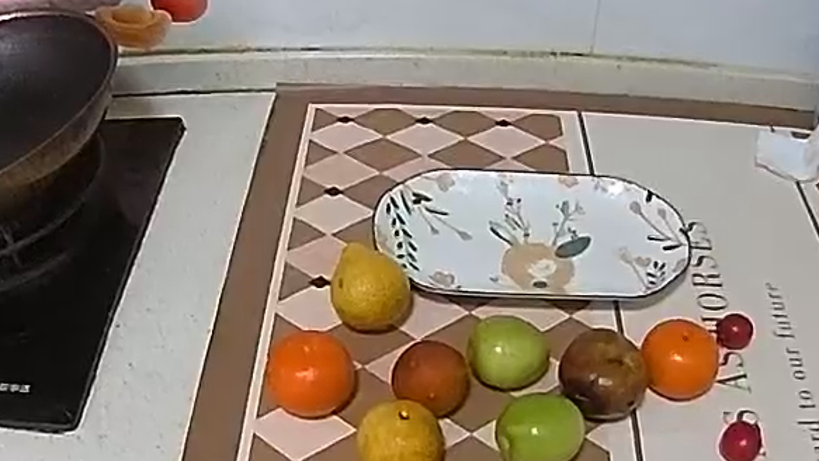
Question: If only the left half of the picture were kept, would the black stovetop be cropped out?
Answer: no

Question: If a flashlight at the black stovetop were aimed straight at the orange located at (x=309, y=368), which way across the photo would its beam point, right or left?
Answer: right

